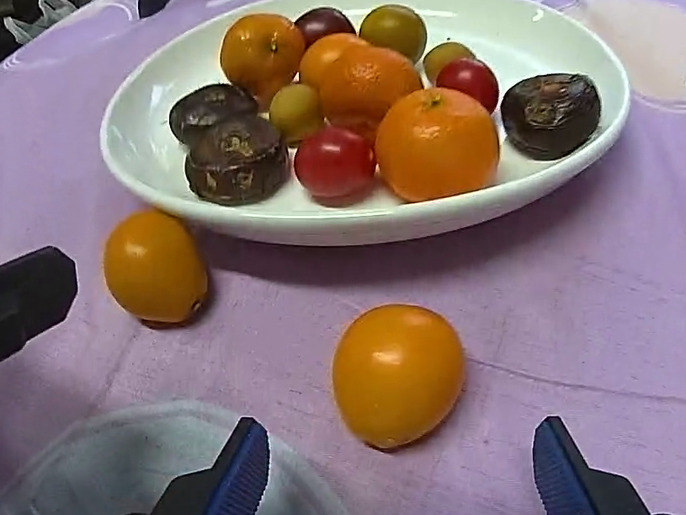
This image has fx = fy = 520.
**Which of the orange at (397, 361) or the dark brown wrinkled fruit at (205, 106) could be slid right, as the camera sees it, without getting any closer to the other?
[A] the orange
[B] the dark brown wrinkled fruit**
A

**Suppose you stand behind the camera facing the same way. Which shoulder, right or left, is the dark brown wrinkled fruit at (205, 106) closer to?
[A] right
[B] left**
B

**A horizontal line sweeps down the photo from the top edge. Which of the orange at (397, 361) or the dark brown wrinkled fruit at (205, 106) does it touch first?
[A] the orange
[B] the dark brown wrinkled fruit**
B

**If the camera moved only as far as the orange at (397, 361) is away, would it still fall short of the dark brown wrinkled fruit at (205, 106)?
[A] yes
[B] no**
A

